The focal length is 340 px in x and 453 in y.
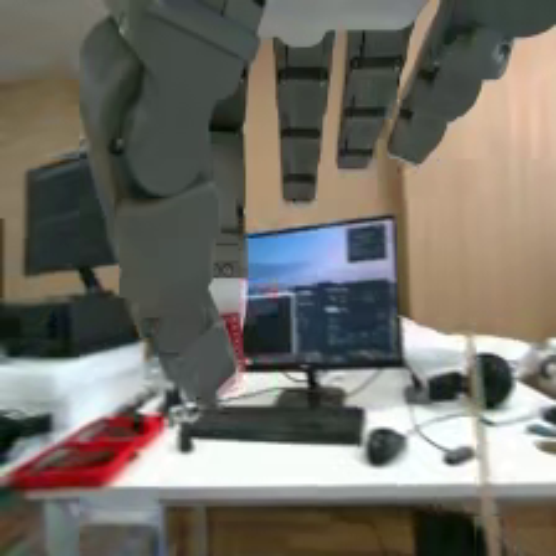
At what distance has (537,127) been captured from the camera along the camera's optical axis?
2.494m

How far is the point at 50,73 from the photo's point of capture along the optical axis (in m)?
3.133

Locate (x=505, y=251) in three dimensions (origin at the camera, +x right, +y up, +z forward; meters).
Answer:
(1.665, 0.140, 2.515)

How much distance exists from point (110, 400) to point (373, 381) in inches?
35.04

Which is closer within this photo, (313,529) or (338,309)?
(338,309)

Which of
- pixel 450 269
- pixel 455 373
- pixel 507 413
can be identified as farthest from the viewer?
pixel 450 269

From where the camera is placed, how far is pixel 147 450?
31.52 inches

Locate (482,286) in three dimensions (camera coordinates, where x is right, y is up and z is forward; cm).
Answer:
(150.8, -5.6, 253.4)

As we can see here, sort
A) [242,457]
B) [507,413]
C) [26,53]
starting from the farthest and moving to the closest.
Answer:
[26,53], [507,413], [242,457]

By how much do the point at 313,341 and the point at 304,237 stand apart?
0.792 feet

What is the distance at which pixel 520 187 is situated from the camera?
2505mm

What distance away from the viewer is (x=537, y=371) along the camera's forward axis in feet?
7.165

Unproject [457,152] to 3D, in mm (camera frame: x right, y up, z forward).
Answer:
(1337, 711, 2563)

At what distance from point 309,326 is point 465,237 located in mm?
2049

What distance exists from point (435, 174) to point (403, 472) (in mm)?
2346

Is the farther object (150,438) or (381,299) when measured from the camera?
(381,299)

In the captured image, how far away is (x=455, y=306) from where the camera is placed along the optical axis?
256.1cm

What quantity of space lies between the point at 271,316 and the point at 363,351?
28.4 centimetres

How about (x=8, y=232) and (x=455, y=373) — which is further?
(x=8, y=232)

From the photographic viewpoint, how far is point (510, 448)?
675mm

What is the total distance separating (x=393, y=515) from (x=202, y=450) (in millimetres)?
1391

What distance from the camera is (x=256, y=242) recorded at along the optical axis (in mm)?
1093

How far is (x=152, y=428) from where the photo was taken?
2.826ft
